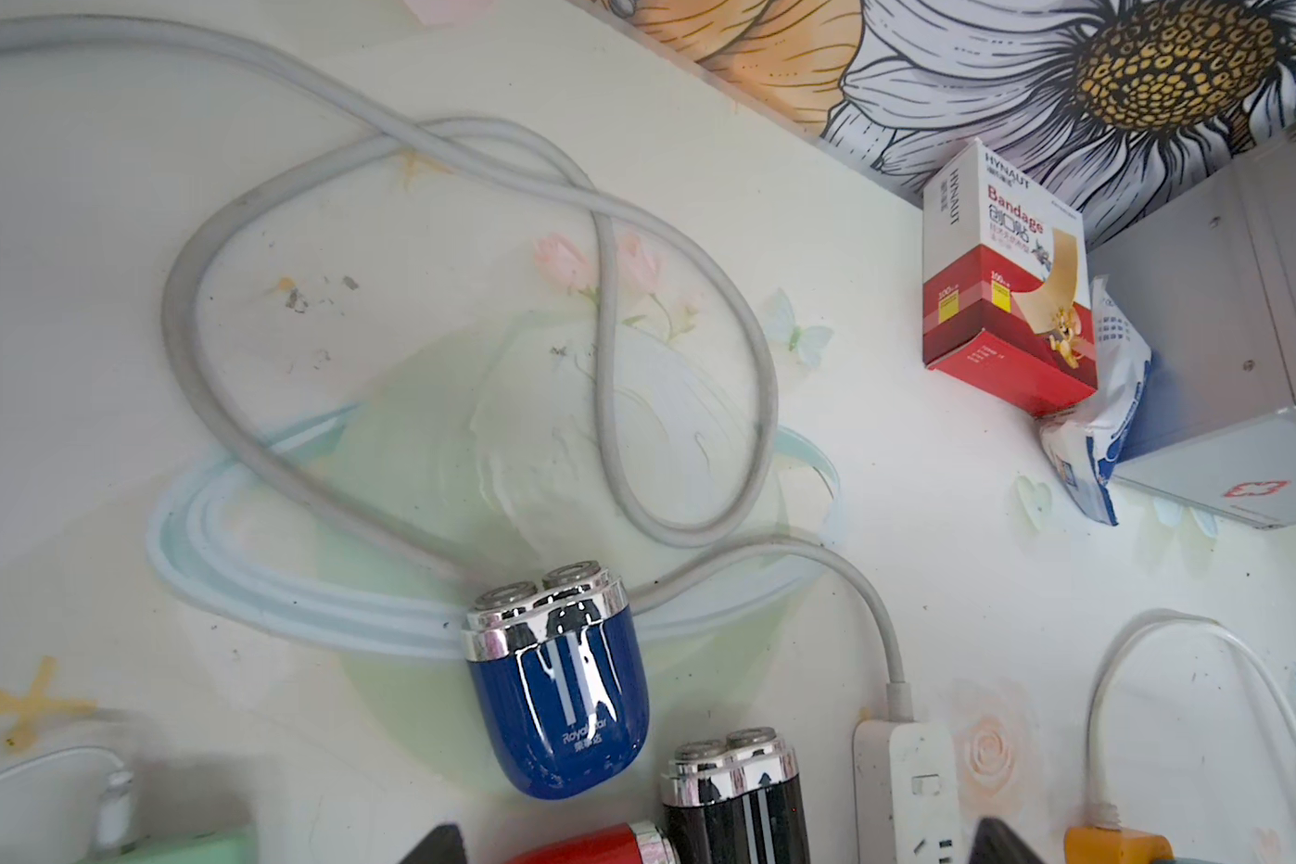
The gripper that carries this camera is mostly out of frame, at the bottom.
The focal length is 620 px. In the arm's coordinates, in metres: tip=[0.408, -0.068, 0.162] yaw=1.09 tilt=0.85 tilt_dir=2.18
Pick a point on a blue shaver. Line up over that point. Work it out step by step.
Blue shaver: at (562, 710)
Where the gripper would land: (547, 768)
Error right in the image ~ 0.002 m
Error up in the image ~ 0.017 m
Image right, in the arm's axes = (cos(yaw), sin(yaw)) = (cos(1.09), sin(1.09)) = (0.462, 0.887)
Image up, in the arm's axes = (-sin(yaw), cos(yaw)) = (-0.887, 0.462)
Move = error right * image right + error up * image up = 0.002 * (0.462, 0.887) + 0.017 * (-0.887, 0.462) = (-0.014, 0.010) m
Target = tip + move = (0.408, -0.068) + (-0.014, 0.010) = (0.394, -0.058) m
Distance to move = sqrt((-0.014)**2 + 0.010**2) = 0.017 m
Lined up before the move (within 0.02 m)? 0.017 < 0.02, so yes
